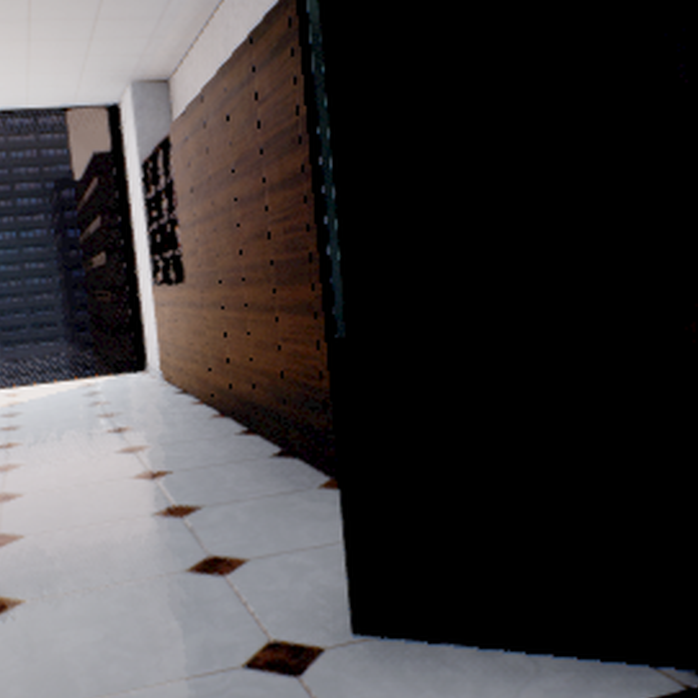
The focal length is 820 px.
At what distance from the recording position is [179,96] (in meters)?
7.86

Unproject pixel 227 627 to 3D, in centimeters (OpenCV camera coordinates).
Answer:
(-36, 78, 228)

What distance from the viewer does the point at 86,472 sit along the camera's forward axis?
170 inches

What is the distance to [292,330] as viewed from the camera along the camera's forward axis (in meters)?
4.11

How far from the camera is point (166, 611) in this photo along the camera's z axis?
241cm

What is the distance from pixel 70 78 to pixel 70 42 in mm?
1160

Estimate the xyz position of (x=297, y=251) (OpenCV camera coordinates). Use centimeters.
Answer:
(-28, -46, 391)

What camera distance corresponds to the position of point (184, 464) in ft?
14.2

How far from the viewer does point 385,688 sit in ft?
6.30

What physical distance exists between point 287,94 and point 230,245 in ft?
4.77

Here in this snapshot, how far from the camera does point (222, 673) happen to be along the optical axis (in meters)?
2.02

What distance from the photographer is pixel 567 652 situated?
2.02 metres

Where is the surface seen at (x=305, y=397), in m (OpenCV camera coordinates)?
(-0.25, 0.24, 4.05)

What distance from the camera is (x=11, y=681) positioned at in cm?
201
